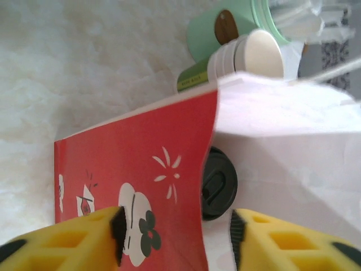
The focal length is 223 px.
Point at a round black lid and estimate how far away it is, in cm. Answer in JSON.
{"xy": [220, 183], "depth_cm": 26.5}
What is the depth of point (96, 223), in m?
0.076
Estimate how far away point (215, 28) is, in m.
0.347
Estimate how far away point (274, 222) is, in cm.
7.7
